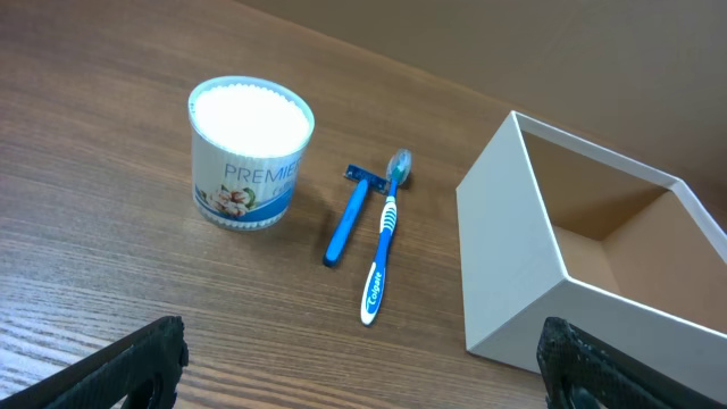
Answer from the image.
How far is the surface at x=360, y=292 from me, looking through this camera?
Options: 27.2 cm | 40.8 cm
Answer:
27.2 cm
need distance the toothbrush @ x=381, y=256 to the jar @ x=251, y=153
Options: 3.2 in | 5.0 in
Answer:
5.0 in
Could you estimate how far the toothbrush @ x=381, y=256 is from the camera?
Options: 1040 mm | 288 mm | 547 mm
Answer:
288 mm
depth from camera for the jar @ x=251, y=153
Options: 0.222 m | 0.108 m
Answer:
0.222 m
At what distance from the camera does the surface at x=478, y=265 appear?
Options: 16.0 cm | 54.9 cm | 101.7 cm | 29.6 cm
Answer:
29.6 cm
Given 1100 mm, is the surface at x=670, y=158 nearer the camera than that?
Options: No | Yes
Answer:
Yes
